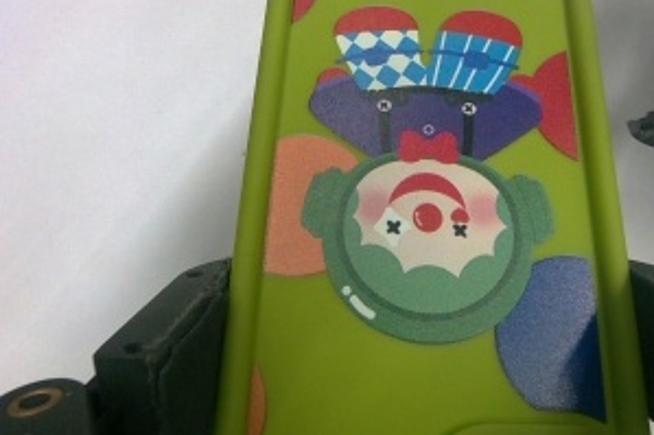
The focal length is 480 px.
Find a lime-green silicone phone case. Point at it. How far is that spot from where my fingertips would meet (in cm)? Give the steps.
Where the fingertips would meet: at (423, 287), depth ≈ 11.4 cm
Lime-green silicone phone case: at (431, 370), depth ≈ 7.7 cm
Ahead = object depth - fingertip depth = 7.7 - 11.4 = -3.7 cm
Right of the fingertips ≈ -0.2 cm
Down from the fingertips ≈ 1.1 cm
Distance = sqrt(ahead^2 + right^2 + down^2) = sqrt((-3.7)^2 + (-0.2)^2 + 1.1^2) = 3.9 cm
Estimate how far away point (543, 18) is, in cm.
10.0
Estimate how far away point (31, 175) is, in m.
0.18
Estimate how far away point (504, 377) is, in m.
0.08
